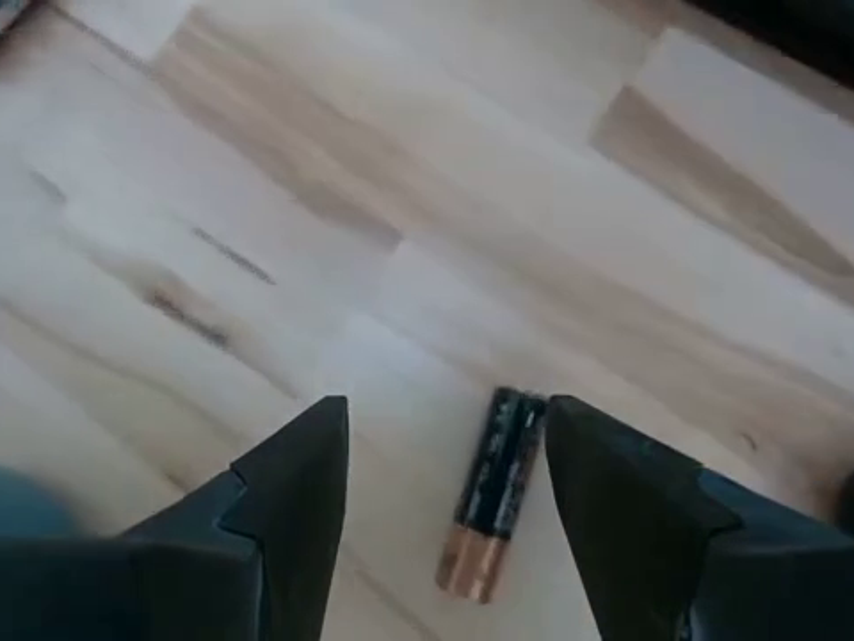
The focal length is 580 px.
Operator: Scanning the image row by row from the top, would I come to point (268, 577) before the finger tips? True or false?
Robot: False.
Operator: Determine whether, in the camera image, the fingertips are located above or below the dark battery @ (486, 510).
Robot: Above.
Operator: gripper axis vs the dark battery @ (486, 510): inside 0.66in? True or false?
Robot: False.
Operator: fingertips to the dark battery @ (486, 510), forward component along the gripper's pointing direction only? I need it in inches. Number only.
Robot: 0.5
